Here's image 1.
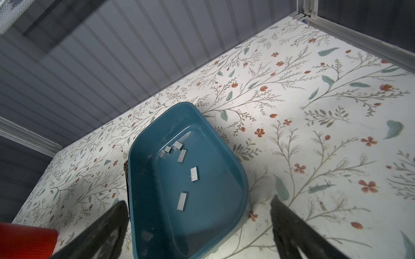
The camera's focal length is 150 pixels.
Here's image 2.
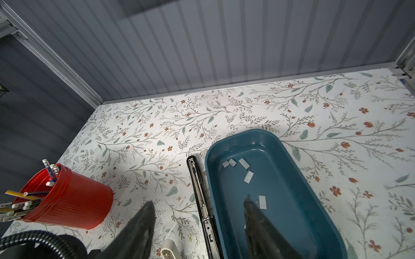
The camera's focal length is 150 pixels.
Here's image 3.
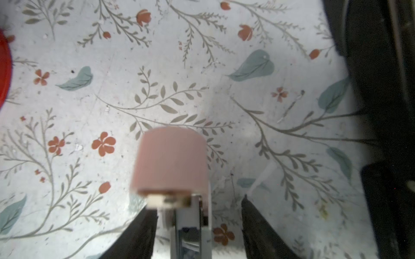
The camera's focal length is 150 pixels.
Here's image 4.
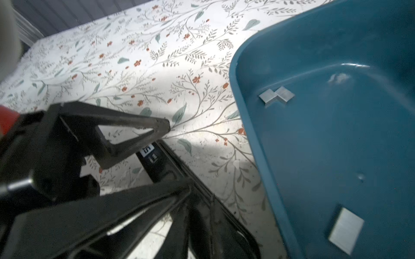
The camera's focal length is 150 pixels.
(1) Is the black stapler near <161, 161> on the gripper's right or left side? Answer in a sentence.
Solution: In the photo, the black stapler near <161, 161> is found to the left of the gripper.
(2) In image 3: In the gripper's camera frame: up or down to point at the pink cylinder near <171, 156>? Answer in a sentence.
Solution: Seen from the hand camera, aiming at the pink cylinder near <171, 156> calls for a shift up.
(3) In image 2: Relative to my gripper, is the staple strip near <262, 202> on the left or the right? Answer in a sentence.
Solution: Measured against the claw, the staple strip near <262, 202> lies right.
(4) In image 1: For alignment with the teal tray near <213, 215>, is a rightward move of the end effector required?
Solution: Yes.
